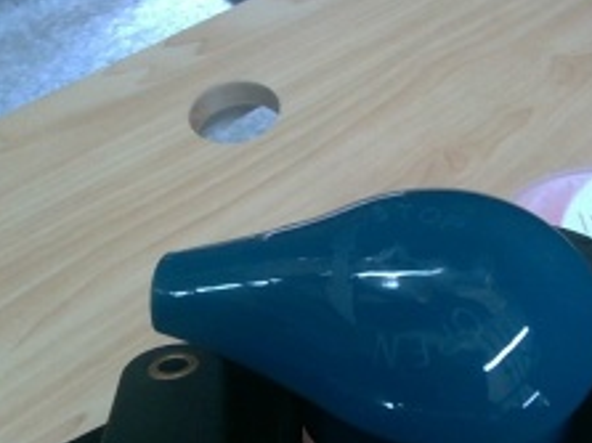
distance from camera to the glossy blue cap at (404, 319)? No need to be exact.
7 centimeters
Next: depth of the spot at (399, 80) minus depth of the spot at (572, 168). No need to be exact.
5 centimeters
Distance from the spot at (465, 407) to the spot at (399, 80)? No need to be exact.
29 centimeters
Work out how far the spot at (505, 75) is from the camera's viewpoint. No need to be exact.
32 centimeters
the camera and the spot at (465, 407) more than 3.3 centimeters apart? (yes/no)
Yes
Nearer to camera: the spot at (484, 340), or the spot at (211, 205)?
The spot at (484, 340)
